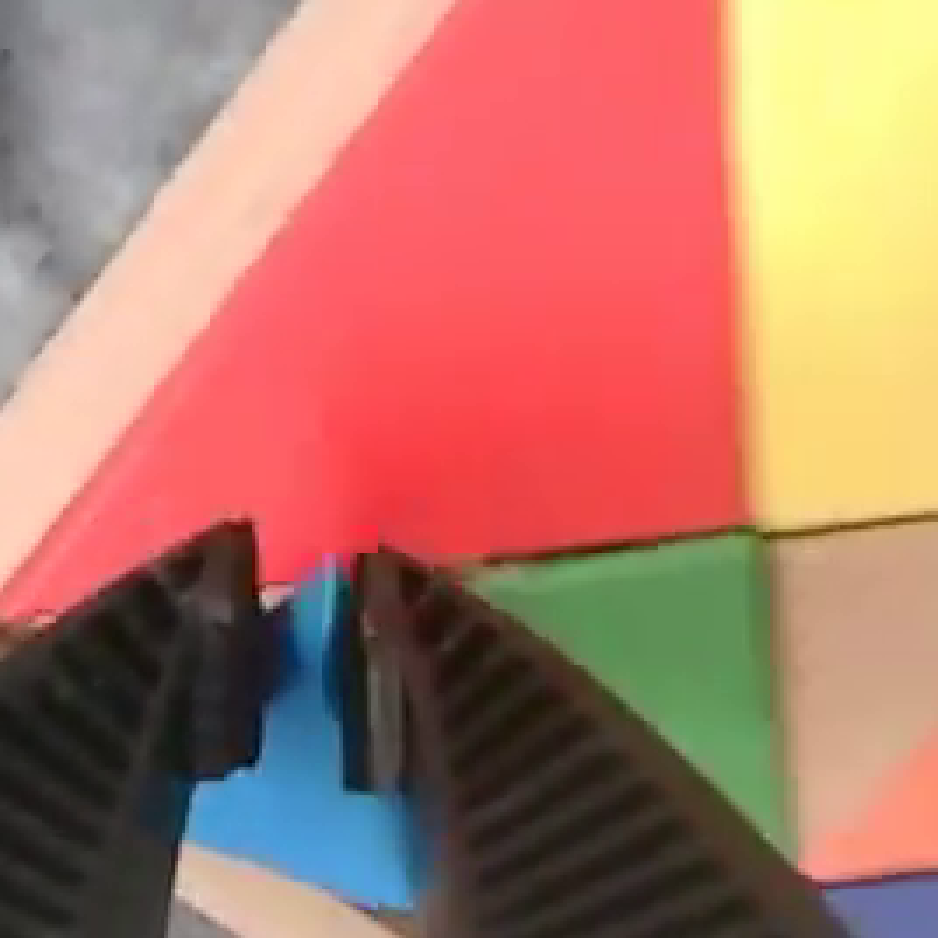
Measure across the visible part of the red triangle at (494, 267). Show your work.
True size ≈ 4.4 cm
Opposite edges: (344, 150), (741, 460)
Size in pixels = √((741 − 344)² + (460 − 150)²) = 504 px
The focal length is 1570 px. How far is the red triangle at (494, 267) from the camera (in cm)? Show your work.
Distance from the camera = focal length × true size / size in pixels = 1570 × 4.4 / 504 = 13.7 cm
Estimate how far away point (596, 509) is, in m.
0.140
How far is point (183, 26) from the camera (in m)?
0.137
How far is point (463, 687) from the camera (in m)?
0.110
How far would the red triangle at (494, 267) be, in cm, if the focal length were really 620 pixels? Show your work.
Distance from the camera = focal length × true size / size in pixels = 620 × 4.4 / 504 = 5.4 cm
